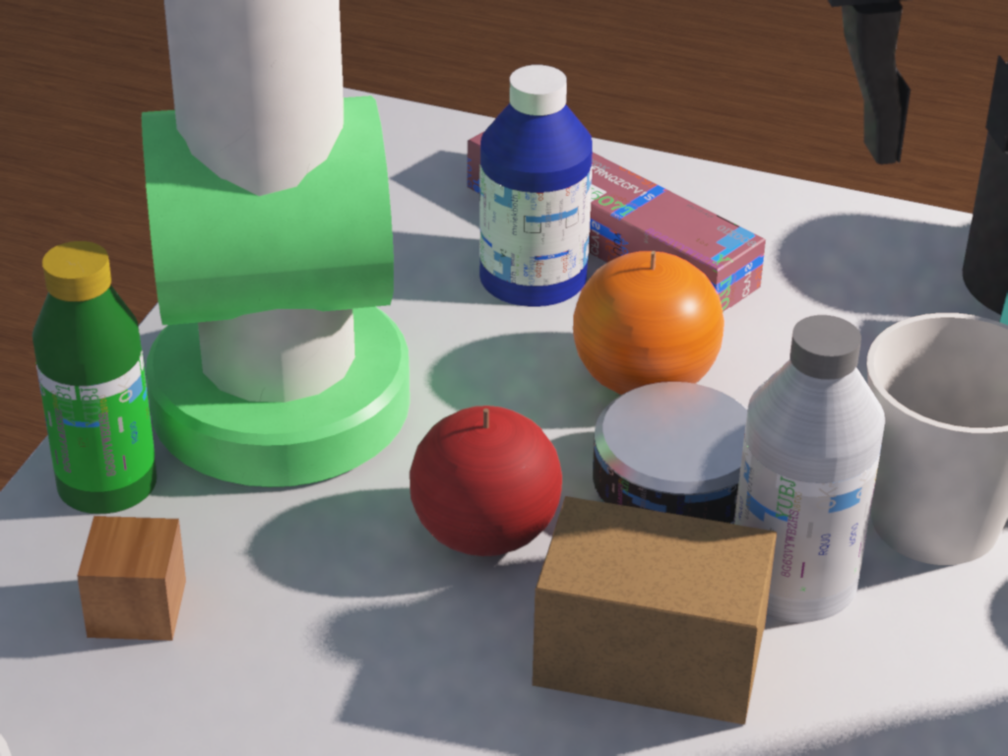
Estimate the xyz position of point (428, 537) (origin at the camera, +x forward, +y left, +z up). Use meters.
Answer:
(1.016, 0.037, -0.078)

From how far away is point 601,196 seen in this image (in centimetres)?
119.1

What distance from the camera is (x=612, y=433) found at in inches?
40.37

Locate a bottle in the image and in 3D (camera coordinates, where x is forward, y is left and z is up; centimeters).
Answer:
(93, 384), at (97.6, 19.3, -0.3)

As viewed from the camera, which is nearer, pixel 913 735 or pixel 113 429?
pixel 913 735

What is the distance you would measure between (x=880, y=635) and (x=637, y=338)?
0.197 metres

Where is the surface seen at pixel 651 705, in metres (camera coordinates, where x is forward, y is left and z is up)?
(0.929, -0.066, -0.147)

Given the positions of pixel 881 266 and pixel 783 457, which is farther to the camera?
pixel 881 266

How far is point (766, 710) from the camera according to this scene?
930mm

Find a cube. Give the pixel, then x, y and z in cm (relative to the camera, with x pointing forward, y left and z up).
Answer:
(132, 578), at (93.5, 16.8, -9.0)

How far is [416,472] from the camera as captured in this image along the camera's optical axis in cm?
98.1

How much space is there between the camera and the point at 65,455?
1.007 m

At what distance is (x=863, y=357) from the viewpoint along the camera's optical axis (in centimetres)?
113.3

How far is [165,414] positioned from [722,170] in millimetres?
412

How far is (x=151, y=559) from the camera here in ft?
3.097

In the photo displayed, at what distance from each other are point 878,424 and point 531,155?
10.93 inches

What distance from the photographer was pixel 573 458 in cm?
106.4

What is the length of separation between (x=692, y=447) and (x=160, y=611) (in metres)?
0.269

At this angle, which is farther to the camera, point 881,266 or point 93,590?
point 881,266
